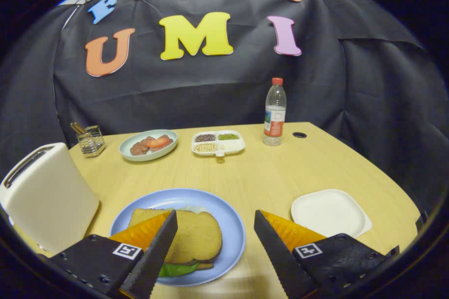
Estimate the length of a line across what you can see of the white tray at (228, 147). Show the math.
True size ≈ 16.6 cm
Edge pixels: (191, 145), (244, 141)
Size in pixels = √((244 − 191)² + (145 − 141)²) = 53 px
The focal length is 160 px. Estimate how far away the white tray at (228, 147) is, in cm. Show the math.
Depth = focal length × true size ÷ size in pixels = 160 × 16.6 ÷ 53 = 50.1 cm
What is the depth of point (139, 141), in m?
0.543
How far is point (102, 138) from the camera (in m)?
0.499
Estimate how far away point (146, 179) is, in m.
0.340
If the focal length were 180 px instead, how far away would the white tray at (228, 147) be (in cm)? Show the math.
Depth = focal length × true size ÷ size in pixels = 180 × 16.6 ÷ 53 = 56.4 cm
